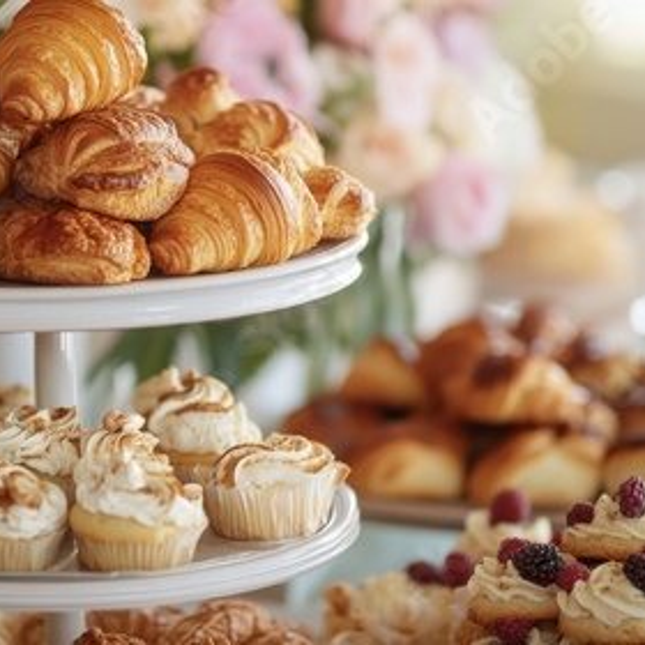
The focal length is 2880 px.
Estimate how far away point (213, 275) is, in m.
1.414
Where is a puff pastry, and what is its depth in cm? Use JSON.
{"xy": [58, 245], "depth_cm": 138.8}
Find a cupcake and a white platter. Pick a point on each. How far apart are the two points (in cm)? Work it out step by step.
Cupcake: at (132, 503), depth ~ 140.9 cm
White platter: at (49, 305), depth ~ 137.4 cm
Difference across the image ~ 10.4 cm
Depth difference = 140.9 - 137.4 = 3.5 cm
Straight-line distance = sqrt(difference across the image**2 + depth difference**2) = sqrt(10.4**2 + 3.5**2) = 11.0 cm
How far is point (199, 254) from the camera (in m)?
1.411
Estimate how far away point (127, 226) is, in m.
1.412
